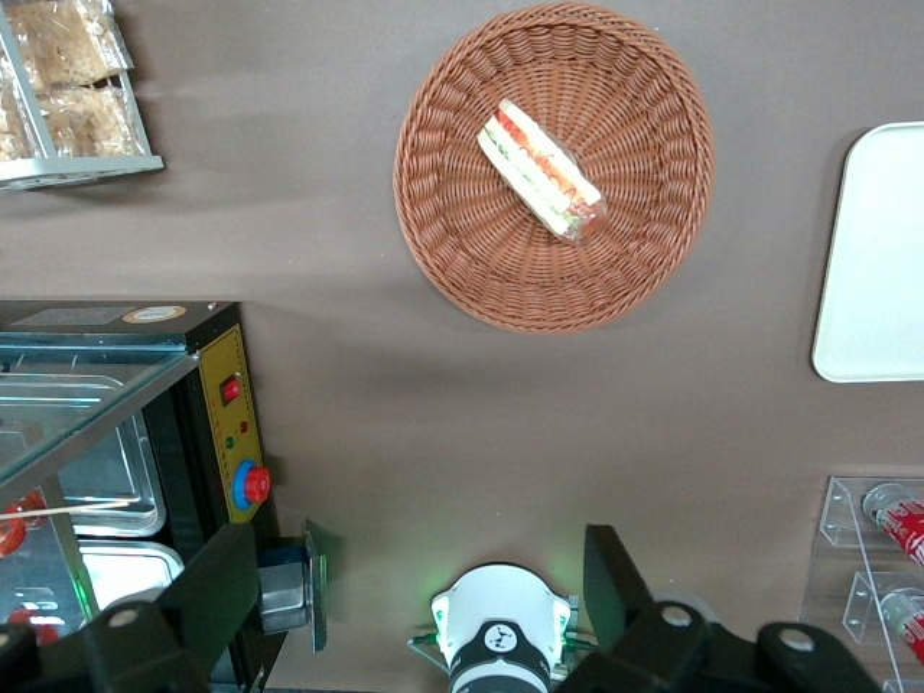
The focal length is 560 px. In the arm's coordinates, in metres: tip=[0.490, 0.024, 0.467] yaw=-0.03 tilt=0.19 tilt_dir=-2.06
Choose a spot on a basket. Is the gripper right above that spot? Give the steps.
Basket: pixel (477, 276)
Spot straight below the gripper: (487, 261)
Offset right in the image ≈ -0.011 m
Offset up in the image ≈ -0.013 m
Image right, in the arm's axes = (cos(yaw), sin(yaw)) = (cos(-0.03), sin(-0.03)) = (1.000, -0.030)
Image up, in the arm's axes = (-sin(yaw), cos(yaw)) = (0.030, 1.000)
Move = offset right × image right + offset up × image up = -0.011 × (1.000, -0.030) + (-0.013) × (0.030, 1.000) = (-0.011, -0.013) m
Goal = tip + move = (0.490, 0.024) + (-0.011, -0.013) = (0.479, 0.011) m
Length of the move = √((-0.011)² + (-0.013)²) = 0.017 m
Lined up (within 0.02 m)? 0.017 < 0.02, so yes
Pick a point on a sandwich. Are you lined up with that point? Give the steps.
Sandwich: pixel (537, 169)
Spot straight below the gripper: (487, 261)
Offset right in the image ≈ 0.046 m
Offset up in the image ≈ 0.094 m
Image right, in the arm's axes = (cos(yaw), sin(yaw)) = (cos(-0.03), sin(-0.03)) = (1.000, -0.030)
Image up, in the arm's axes = (-sin(yaw), cos(yaw)) = (0.030, 1.000)
Move = offset right × image right + offset up × image up = 0.046 × (1.000, -0.030) + 0.094 × (0.030, 1.000) = (0.049, 0.093) m
Goal = tip + move = (0.490, 0.024) + (0.049, 0.093) = (0.539, 0.117) m
Length of the move = √(0.049² + 0.093²) = 0.105 m
Lined up (within 0.02 m)? 0.105 ≥ 0.02, so no
